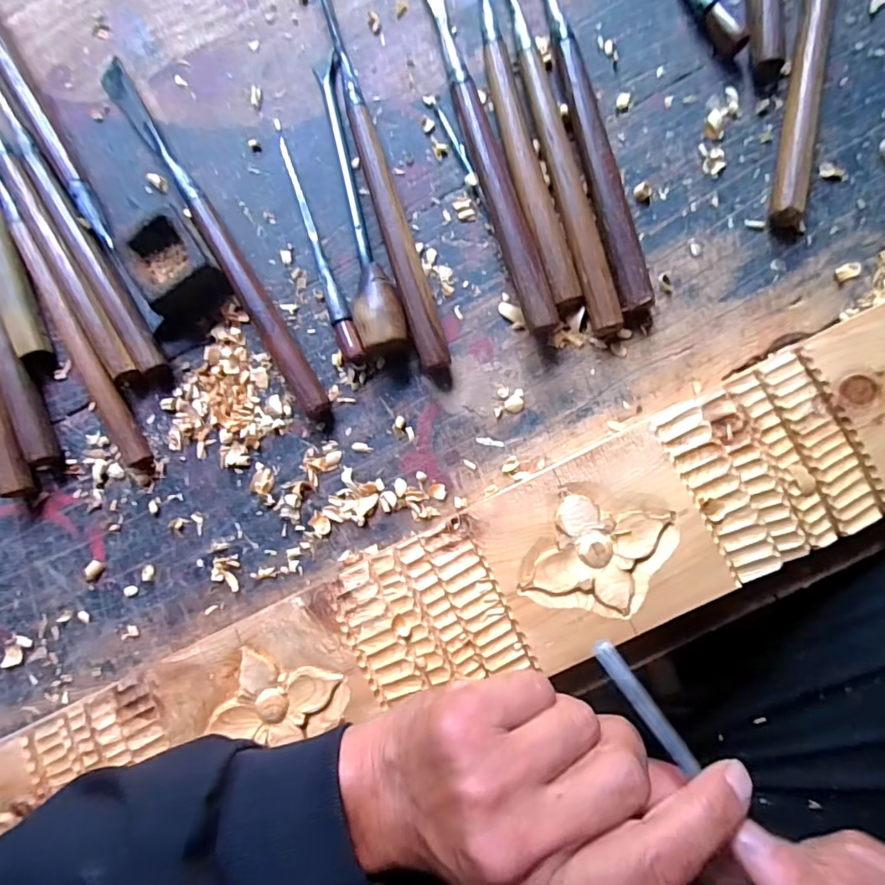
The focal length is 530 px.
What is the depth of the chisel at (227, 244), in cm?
32.4
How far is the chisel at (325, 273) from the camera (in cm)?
32.2
